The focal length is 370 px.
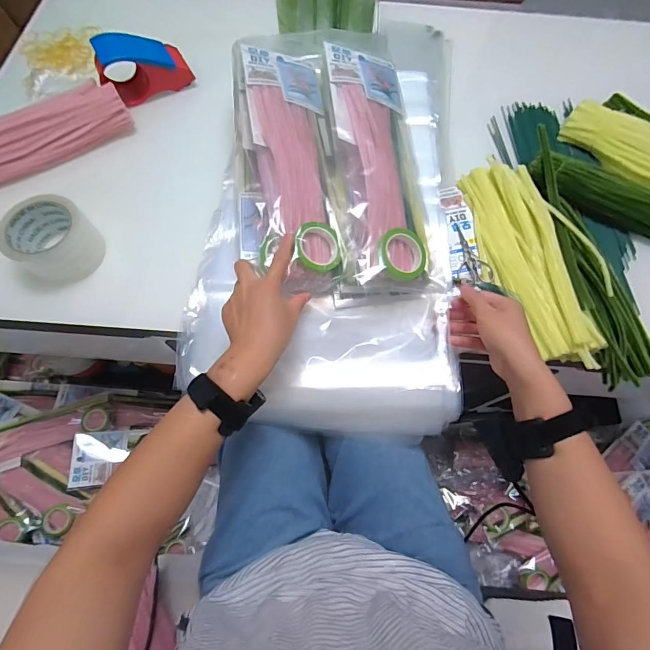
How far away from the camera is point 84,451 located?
0.816 meters

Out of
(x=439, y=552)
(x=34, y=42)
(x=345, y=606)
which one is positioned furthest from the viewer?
(x=34, y=42)

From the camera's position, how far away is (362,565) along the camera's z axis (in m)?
0.421

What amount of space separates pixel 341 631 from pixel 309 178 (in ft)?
1.530

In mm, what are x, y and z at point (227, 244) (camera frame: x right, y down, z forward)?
(-135, -112, 521)

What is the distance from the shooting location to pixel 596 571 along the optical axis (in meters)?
0.312

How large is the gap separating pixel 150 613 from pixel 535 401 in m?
0.555

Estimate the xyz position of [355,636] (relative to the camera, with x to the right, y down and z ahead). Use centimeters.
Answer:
(2.5, 25.4, 30.5)

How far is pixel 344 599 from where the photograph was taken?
36.0 cm

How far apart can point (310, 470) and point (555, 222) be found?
0.490 m

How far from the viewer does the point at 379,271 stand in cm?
41.2

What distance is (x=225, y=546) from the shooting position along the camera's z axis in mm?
484

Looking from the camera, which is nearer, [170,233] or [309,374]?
[309,374]

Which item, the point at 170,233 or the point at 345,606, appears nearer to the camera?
the point at 345,606

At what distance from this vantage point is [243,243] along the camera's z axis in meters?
0.461

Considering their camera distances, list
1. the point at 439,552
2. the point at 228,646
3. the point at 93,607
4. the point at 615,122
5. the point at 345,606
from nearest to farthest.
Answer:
the point at 93,607, the point at 228,646, the point at 345,606, the point at 439,552, the point at 615,122

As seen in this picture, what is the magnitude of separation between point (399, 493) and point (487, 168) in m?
0.483

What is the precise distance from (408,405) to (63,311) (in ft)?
2.208

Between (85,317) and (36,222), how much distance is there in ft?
0.966

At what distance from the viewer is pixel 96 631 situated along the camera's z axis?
0.251 m

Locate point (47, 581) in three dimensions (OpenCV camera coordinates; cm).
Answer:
(-19.2, 17.8, 25.9)

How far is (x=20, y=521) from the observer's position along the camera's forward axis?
781 millimetres

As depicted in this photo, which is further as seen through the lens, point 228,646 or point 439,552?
point 439,552
